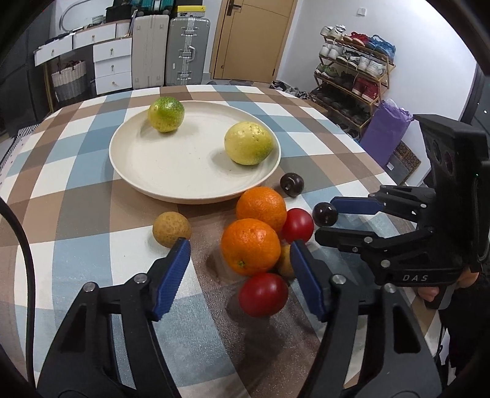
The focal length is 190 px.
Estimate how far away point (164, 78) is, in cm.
144.6
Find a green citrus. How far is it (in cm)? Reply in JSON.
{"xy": [166, 114], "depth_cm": 22.2}
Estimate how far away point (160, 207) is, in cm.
18.0
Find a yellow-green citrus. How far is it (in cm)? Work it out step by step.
Location: (249, 143)
Endpoints: (229, 157), (268, 128)
Span in the image = sqrt((268 - 229)**2 + (157 - 128)**2) = 49 px
Actual span ~ 5.9 cm
Distance from the camera = focal length * actual span / span in the image = 190 * 5.9 / 49 = 22.9 cm
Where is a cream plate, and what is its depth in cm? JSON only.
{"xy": [171, 171], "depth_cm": 21.1}
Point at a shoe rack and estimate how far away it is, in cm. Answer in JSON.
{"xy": [352, 76], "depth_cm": 127.9}
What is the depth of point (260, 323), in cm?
12.3
